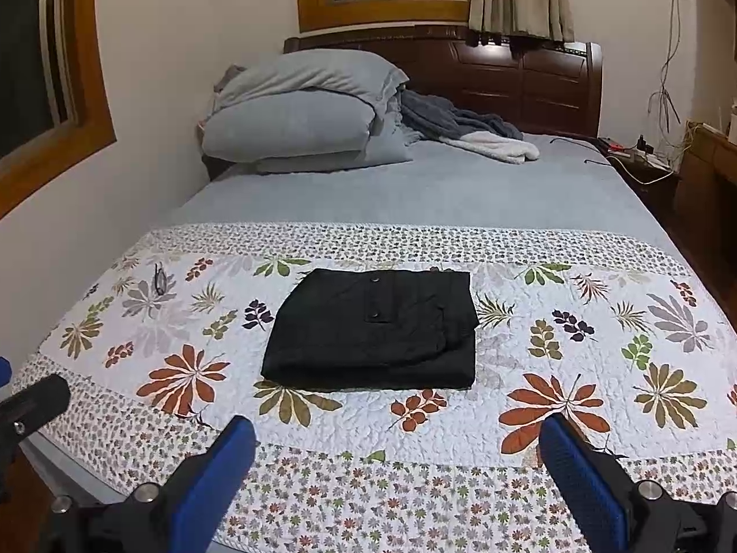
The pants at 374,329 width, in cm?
About 33.1 centimeters across.

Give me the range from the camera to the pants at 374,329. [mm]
The pants at 374,329 sits about 553 millimeters away.

